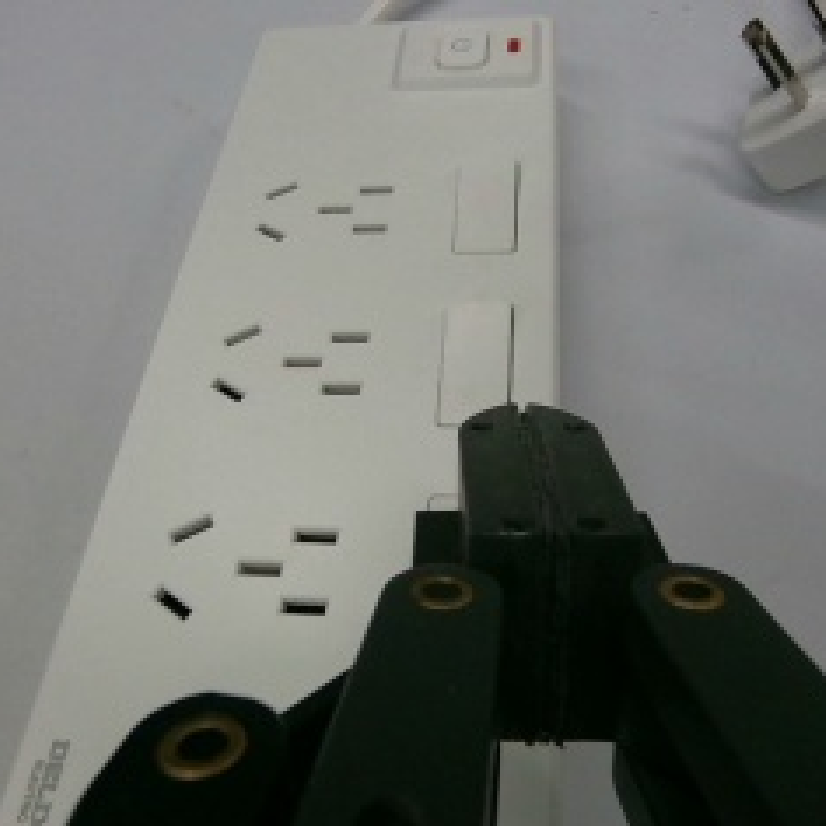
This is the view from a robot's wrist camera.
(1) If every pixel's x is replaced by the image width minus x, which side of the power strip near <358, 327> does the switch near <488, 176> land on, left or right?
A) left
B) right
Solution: A
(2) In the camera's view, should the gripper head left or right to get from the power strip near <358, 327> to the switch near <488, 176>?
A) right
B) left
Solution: A
